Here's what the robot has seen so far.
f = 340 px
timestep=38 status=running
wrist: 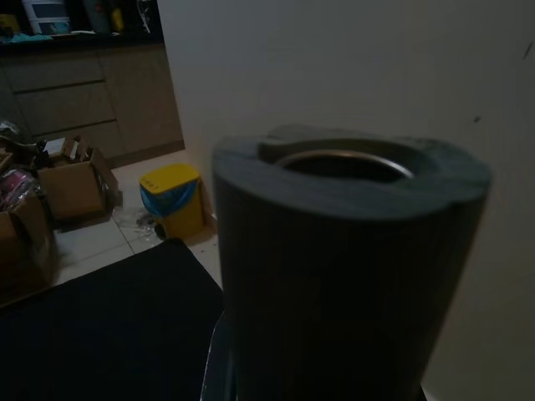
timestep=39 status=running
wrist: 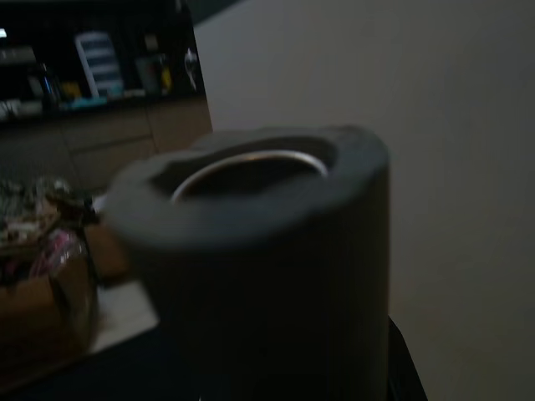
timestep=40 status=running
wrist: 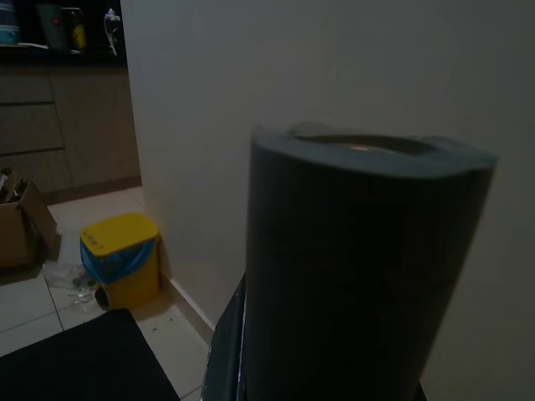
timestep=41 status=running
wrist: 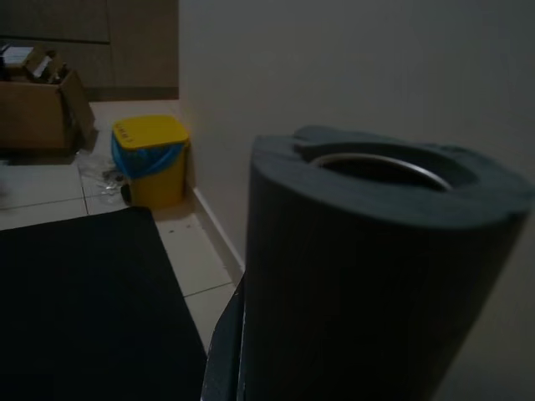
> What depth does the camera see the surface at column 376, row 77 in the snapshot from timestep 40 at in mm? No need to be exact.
roughly 421 millimeters
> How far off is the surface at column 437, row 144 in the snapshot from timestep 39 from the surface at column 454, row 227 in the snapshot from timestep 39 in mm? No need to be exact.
roughly 127 millimeters
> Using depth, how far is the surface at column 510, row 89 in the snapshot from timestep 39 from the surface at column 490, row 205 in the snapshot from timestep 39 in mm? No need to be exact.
roughly 147 millimeters
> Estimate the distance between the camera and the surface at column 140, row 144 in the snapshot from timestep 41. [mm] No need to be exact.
roughly 1023 millimeters
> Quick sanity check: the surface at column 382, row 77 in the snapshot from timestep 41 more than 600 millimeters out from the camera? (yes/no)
no
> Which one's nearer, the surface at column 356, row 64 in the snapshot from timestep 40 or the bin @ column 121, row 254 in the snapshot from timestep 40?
the surface at column 356, row 64 in the snapshot from timestep 40
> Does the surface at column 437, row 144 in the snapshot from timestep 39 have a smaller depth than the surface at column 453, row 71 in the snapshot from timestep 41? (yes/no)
no
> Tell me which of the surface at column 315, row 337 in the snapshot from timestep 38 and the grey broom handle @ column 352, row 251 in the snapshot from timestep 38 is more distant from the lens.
the surface at column 315, row 337 in the snapshot from timestep 38
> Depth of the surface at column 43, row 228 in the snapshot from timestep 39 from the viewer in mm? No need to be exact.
roughly 1186 millimeters
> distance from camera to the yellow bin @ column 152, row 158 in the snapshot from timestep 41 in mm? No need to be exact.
roughly 1042 millimeters
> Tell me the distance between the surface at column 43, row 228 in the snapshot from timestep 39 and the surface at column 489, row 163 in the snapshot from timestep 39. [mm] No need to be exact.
roughly 1321 millimeters
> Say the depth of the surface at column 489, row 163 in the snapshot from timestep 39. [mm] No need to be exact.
roughly 430 millimeters
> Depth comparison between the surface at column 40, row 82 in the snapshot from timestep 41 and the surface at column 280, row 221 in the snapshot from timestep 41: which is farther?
the surface at column 40, row 82 in the snapshot from timestep 41
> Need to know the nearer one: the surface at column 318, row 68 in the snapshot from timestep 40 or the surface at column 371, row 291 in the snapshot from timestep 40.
the surface at column 371, row 291 in the snapshot from timestep 40
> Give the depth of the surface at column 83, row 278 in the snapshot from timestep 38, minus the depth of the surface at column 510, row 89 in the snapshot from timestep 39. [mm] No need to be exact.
856 millimeters
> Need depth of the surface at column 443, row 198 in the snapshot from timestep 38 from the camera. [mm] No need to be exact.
roughly 111 millimeters
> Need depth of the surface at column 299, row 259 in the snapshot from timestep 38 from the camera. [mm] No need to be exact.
roughly 102 millimeters
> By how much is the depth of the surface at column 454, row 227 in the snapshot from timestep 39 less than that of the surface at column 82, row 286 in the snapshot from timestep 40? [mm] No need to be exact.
717 millimeters
